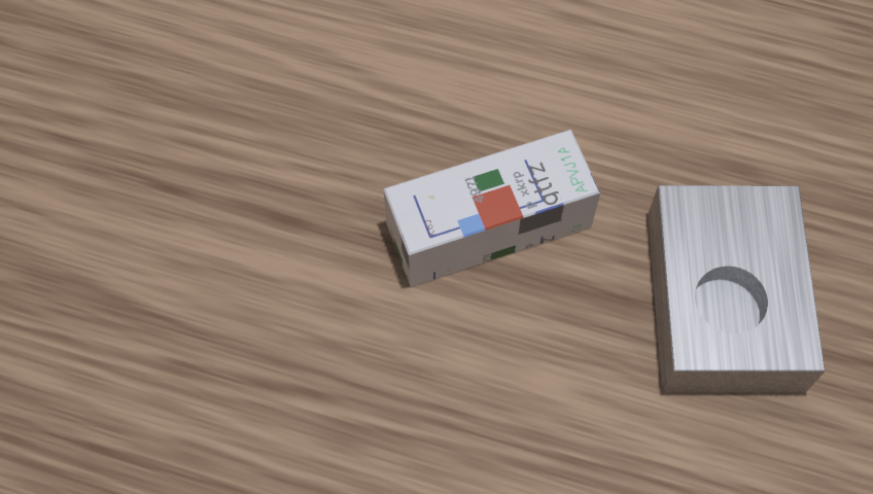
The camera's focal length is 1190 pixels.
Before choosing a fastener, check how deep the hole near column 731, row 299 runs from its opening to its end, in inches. 0.6
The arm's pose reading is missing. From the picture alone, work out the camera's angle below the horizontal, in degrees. 65
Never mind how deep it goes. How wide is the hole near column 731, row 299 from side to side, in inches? 1.2
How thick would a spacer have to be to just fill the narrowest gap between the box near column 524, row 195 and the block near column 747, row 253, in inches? 1.1
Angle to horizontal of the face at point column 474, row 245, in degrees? 90
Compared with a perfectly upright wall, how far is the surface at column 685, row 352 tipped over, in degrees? 90
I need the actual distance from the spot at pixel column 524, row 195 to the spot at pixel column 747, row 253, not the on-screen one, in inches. 3.9
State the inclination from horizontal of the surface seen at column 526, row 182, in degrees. 0
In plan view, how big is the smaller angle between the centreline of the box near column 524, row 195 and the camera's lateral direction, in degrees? 20
